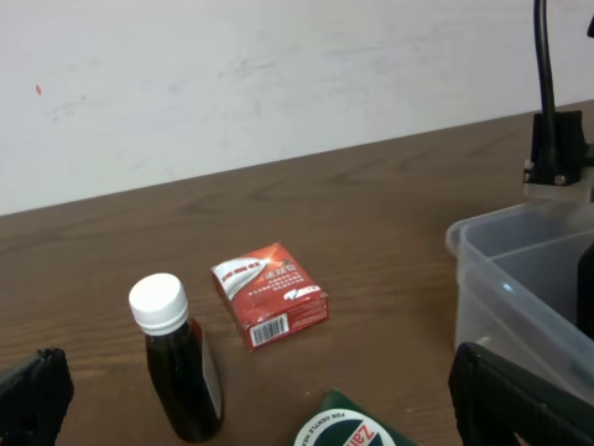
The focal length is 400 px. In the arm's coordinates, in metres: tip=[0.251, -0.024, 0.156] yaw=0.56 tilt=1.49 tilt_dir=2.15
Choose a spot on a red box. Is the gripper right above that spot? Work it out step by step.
Red box: at (274, 296)
Where the gripper would land: below the image
Gap right in the image ≈ 0.000 m
Gap up in the image ≈ 0.178 m
Image right, in the arm's axes = (cos(yaw), sin(yaw)) = (cos(0.56), sin(0.56)) = (0.847, 0.531)
Image up, in the arm's axes = (-sin(yaw), cos(yaw)) = (-0.531, 0.847)
Move = gap right × image right + gap up × image up = 0.000 × (0.847, 0.531) + 0.178 × (-0.531, 0.847) = (-0.095, 0.151) m
Goal = tip + move = (0.251, -0.024) + (-0.095, 0.151) = (0.156, 0.127) m
Distance to move = √((-0.095)² + 0.151²) = 0.178 m
Lined up (within 0.02 m)? 0.178 ≥ 0.02, so no
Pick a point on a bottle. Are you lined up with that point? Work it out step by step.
Bottle: at (186, 379)
Where the gripper would land: below the image
Gap right in the image ≈ -0.053 m
Gap up in the image ≈ 0.089 m
Image right, in the arm's axes = (cos(yaw), sin(yaw)) = (cos(0.56), sin(0.56)) = (0.847, 0.531)
Image up, in the arm's axes = (-sin(yaw), cos(yaw)) = (-0.531, 0.847)
Move = gap right × image right + gap up × image up = -0.053 × (0.847, 0.531) + 0.089 × (-0.531, 0.847) = (-0.092, 0.047) m
Goal = tip + move = (0.251, -0.024) + (-0.092, 0.047) = (0.159, 0.023) m
Distance to move = √((-0.092)² + 0.047²) = 0.103 m
Lined up (within 0.02 m)? 0.103 ≥ 0.02, so no
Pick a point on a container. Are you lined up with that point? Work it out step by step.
Container: at (517, 247)
Where the gripper would land: below the image
Gap right in the image ≈ 0.169 m
Gap up in the image ≈ 0.160 m
Image right, in the arm's axes = (cos(yaw), sin(yaw)) = (cos(0.56), sin(0.56)) = (0.847, 0.531)
Image up, in the arm's axes = (-sin(yaw), cos(yaw)) = (-0.531, 0.847)
Move = gap right × image right + gap up × image up = 0.169 × (0.847, 0.531) + 0.160 × (-0.531, 0.847) = (0.058, 0.225) m
Goal = tip + move = (0.251, -0.024) + (0.058, 0.225) = (0.309, 0.201) m
Distance to move = √(0.058² + 0.225²) = 0.232 m
Lined up (within 0.02 m)? 0.232 ≥ 0.02, so no
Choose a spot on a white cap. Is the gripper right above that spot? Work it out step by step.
White cap: at (157, 297)
Where the gripper would land: below the image
Gap right in the image ≈ -0.060 m
Gap up in the image ≈ 0.104 m
Image right, in the arm's axes = (cos(yaw), sin(yaw)) = (cos(0.56), sin(0.56)) = (0.847, 0.531)
Image up, in the arm's axes = (-sin(yaw), cos(yaw)) = (-0.531, 0.847)
Move = gap right × image right + gap up × image up = -0.060 × (0.847, 0.531) + 0.104 × (-0.531, 0.847) = (-0.106, 0.056) m
Goal = tip + move = (0.251, -0.024) + (-0.106, 0.056) = (0.145, 0.032) m
Distance to move = √((-0.106)² + 0.056²) = 0.120 m
Lined up (within 0.02 m)? 0.120 ≥ 0.02, so no
